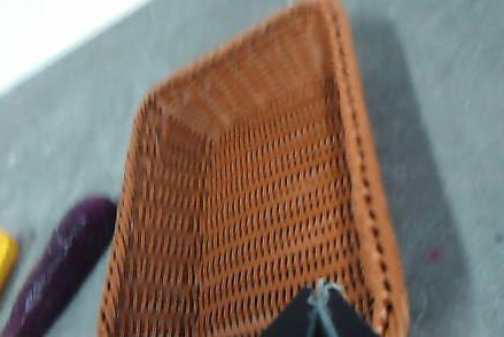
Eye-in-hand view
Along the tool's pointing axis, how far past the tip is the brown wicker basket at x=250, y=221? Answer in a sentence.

Counting only the direction the gripper points, the brown wicker basket at x=250, y=221 is ahead of the jaw tips by 8.6 inches.

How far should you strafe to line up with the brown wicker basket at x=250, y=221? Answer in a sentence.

Lining my fingers up with the brown wicker basket at x=250, y=221 takes a sideways move of 2.0 inches to the left.

